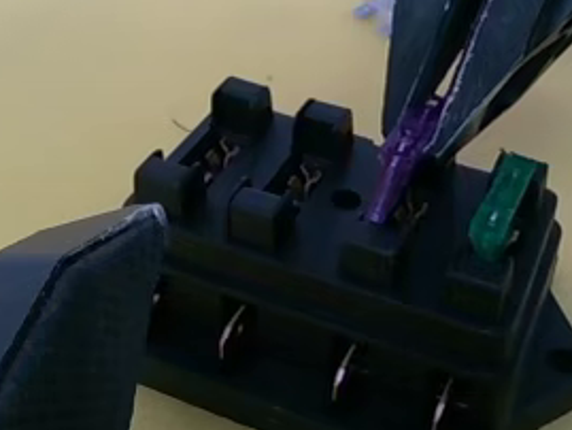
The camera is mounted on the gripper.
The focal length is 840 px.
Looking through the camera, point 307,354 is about 0.131 meters away.
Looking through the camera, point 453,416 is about 0.125 meters away.
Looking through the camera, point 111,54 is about 0.213 meters away.
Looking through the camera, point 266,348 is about 0.135 meters away.
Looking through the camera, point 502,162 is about 0.120 meters away.
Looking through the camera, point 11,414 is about 0.065 meters away.
